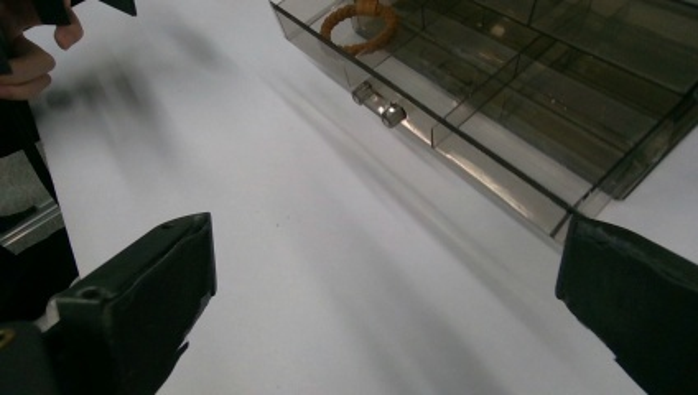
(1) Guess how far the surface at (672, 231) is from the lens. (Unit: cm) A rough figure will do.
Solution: 18 centimetres.
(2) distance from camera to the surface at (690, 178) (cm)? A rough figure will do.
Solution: Depth: 19 centimetres.
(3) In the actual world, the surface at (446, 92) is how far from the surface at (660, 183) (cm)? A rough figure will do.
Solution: About 13 centimetres apart.
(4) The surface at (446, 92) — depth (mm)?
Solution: That's 253 millimetres.
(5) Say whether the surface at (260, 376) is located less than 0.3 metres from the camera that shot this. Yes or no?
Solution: Yes
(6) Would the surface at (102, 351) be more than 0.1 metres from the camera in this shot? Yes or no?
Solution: No
